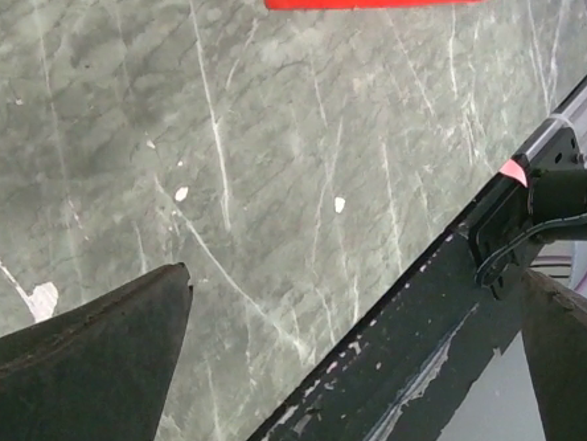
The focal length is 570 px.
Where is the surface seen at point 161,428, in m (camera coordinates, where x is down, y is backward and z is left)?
(0.103, -0.296, 0.064)

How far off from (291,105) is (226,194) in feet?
0.23

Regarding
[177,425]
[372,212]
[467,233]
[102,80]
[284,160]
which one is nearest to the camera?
[102,80]

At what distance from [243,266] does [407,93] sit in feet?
0.59

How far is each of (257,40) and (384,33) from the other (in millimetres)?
107

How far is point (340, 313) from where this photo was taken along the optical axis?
1.196 ft

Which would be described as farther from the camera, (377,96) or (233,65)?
(377,96)

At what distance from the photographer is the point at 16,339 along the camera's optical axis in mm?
102

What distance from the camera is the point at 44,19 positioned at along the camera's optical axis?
0.27 metres

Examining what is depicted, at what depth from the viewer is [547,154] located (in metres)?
0.51

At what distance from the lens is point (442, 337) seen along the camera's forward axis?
0.42 meters

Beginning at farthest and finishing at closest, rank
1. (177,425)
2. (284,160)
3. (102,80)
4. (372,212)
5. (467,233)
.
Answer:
1. (467,233)
2. (372,212)
3. (284,160)
4. (177,425)
5. (102,80)

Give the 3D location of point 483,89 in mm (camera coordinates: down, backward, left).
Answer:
(-110, -462, -160)

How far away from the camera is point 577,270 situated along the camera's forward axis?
0.55 metres

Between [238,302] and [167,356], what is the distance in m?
0.18

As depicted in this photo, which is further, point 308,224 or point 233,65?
point 308,224

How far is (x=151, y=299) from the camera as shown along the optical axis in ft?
0.43

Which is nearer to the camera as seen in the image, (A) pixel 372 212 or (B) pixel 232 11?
(B) pixel 232 11

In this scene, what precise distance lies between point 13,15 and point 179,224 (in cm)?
11.6

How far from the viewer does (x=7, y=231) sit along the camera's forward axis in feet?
0.84

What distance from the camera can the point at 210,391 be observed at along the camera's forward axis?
31.1 centimetres

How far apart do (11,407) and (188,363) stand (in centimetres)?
22.6

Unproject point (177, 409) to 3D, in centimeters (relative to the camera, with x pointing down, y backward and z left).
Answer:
(9.6, -30.1, 5.7)
